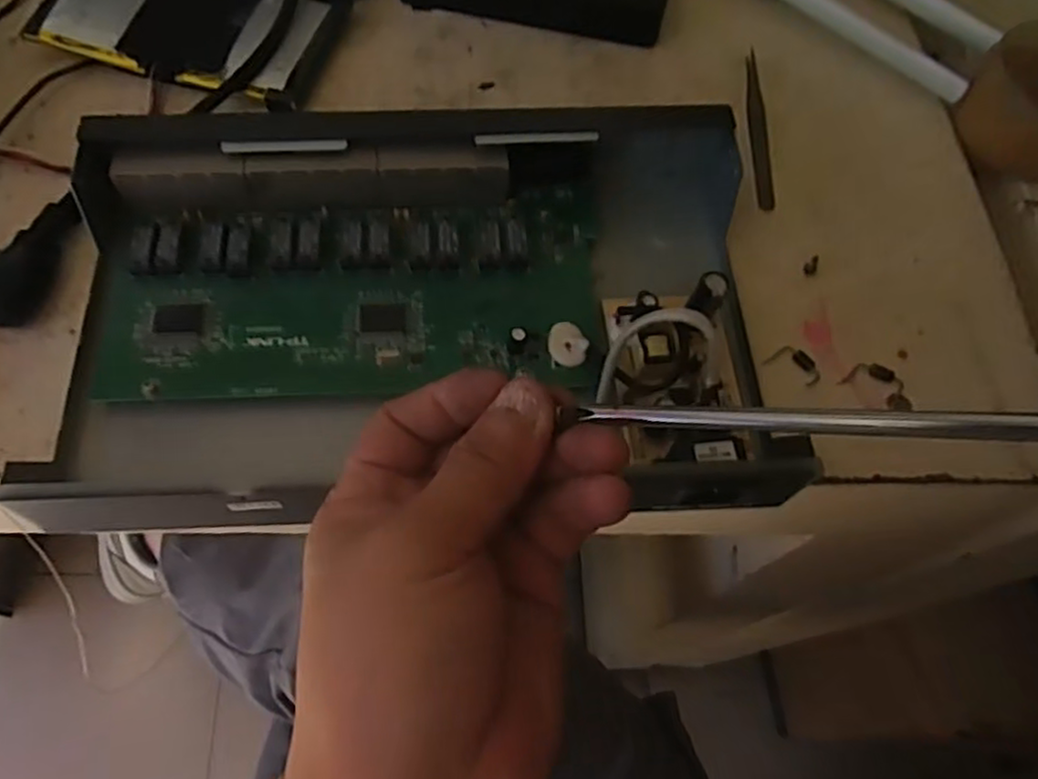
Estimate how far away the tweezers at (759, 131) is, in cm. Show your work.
Edge pixels: (750, 52), (766, 212)
Physical size parallel to the image plane ≈ 8.5 cm
Apparent size = √((766 − 750)² + (212 − 52)²) = 161 px
Focal length ≈ 720 px
Depth = focal length × physical size ÷ apparent size = 720 × 8.5 ÷ 161 = 38.0 cm
